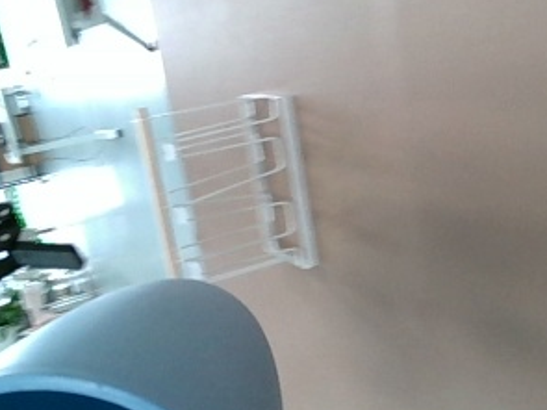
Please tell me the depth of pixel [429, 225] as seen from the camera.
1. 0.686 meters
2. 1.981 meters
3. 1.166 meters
1.

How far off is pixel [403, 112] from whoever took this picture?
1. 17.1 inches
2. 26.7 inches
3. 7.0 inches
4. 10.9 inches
2.

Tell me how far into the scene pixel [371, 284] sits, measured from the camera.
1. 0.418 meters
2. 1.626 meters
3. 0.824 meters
3.

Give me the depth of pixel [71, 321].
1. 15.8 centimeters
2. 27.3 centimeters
1.

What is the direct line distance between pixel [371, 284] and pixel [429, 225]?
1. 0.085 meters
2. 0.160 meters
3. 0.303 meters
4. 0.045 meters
2.

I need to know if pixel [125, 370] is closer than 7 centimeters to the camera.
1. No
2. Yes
1.

